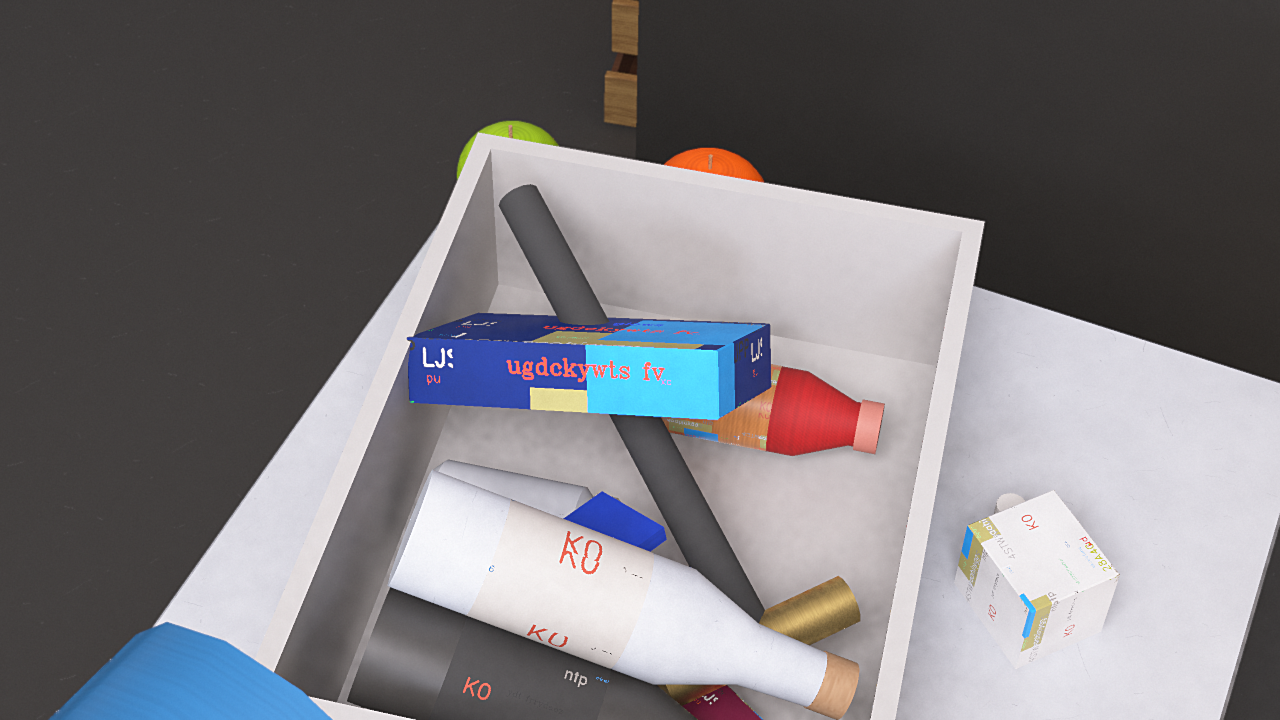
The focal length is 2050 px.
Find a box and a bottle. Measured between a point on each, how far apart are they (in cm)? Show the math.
Box: at (1035, 578), depth: about 108.7 cm
Bottle: at (601, 599), depth: about 97.3 cm
Difference across the image: about 22.8 cm
Depth difference = 108.7 - 97.3 = 11.4 cm
Straight-line distance = sqrt(difference across the image^2 + depth difference^2) = sqrt(22.8^2 + 11.4^2) = 25.5 cm
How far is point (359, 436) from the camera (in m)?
1.06
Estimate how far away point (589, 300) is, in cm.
113.7
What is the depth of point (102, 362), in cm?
246.9
